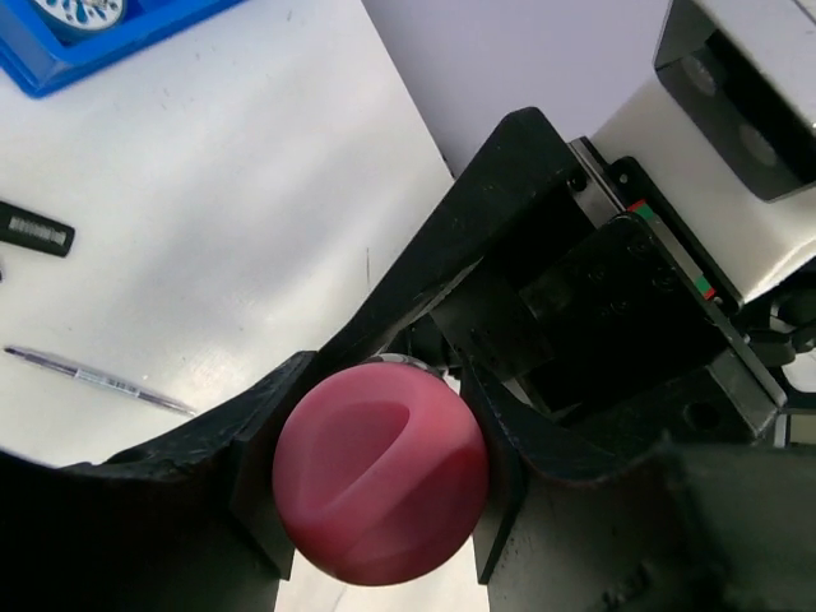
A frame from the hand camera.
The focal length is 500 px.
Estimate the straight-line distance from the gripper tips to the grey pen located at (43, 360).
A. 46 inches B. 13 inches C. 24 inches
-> B
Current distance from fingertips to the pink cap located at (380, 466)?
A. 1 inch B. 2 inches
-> B
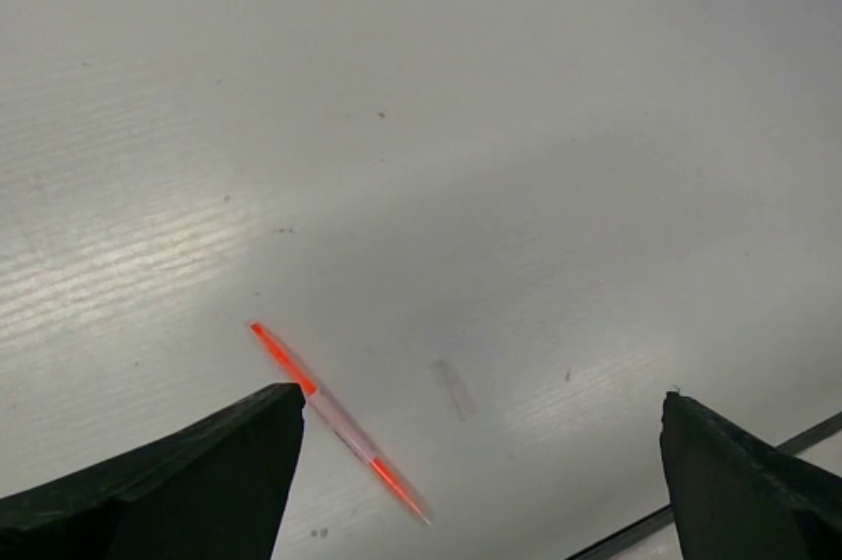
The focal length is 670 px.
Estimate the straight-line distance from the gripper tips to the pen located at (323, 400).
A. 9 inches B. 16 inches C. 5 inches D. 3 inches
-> A
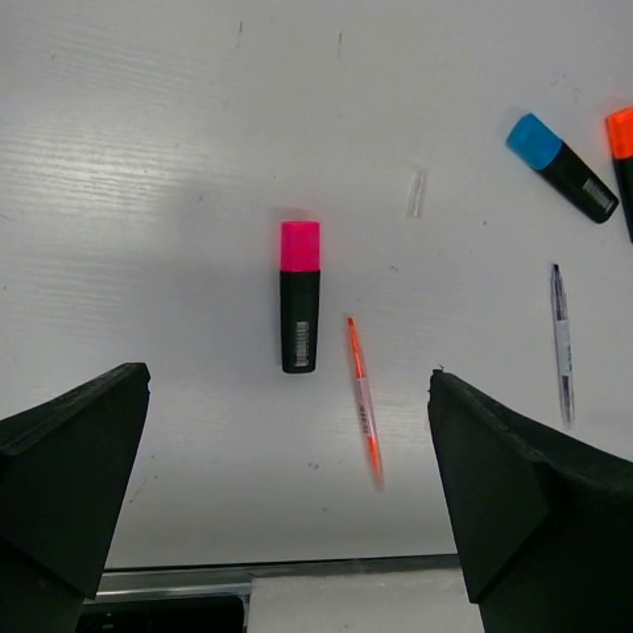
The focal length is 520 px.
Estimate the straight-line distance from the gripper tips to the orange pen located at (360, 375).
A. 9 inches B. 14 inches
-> A
